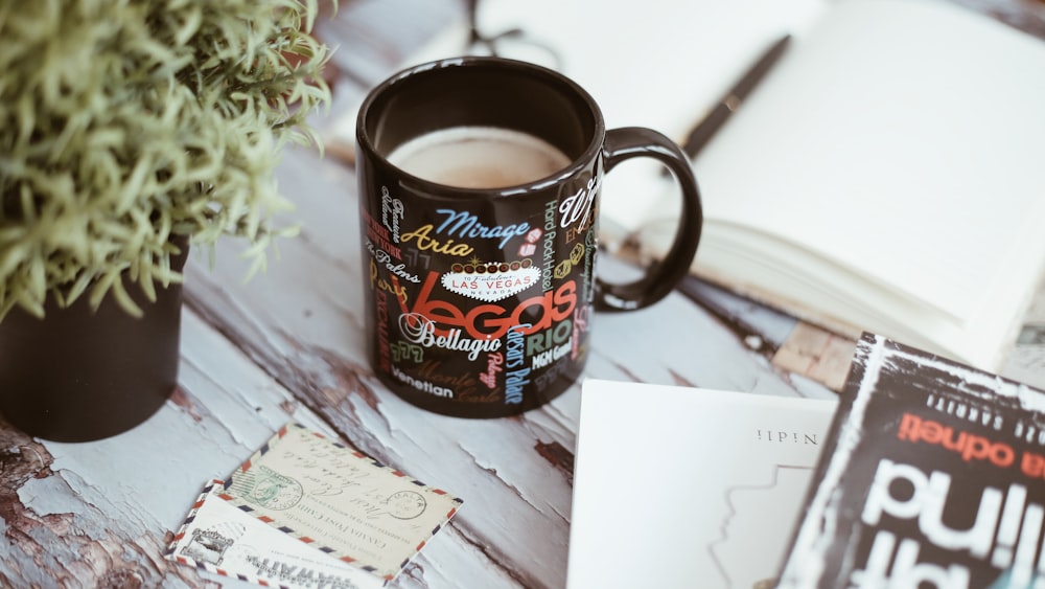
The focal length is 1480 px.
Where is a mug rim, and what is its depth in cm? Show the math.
Pixel: (497, 64)
Edges: (360, 112), (604, 133)
Size in pixels = √((604 − 360)² + (133 − 112)²) = 245 px
Physical size ≈ 7.9 cm
Distance = focal length × physical size / size in pixels = 1480 × 7.9 / 245 = 47.7 cm
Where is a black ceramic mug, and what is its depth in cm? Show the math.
Pixel: (494, 230)
Edges: (479, 415), (507, 61)
Size in pixels = √((507 − 479)² + (415 − 61)²) = 355 px
Physical size ≈ 11.7 cm
Distance = focal length × physical size / size in pixels = 1480 × 11.7 / 355 = 48.8 cm
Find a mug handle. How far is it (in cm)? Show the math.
Pixel: (682, 235)
Edges: (649, 304), (657, 133)
Size in pixels = √((657 − 649)² + (304 − 133)²) = 171 px
Physical size ≈ 6.0 cm
Distance = focal length × physical size / size in pixels = 1480 × 6.0 / 171 = 51.9 cm
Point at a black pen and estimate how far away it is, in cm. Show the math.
Pixel: (733, 98)
Edges: (686, 154), (789, 35)
Size in pixels = √((789 − 686)² + (154 − 35)²) = 157 px
Physical size ≈ 6.6 cm
Distance = focal length × physical size / size in pixels = 1480 × 6.6 / 157 = 62.2 cm
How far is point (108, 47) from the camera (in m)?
0.392
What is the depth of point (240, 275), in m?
0.565
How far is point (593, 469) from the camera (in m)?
0.472
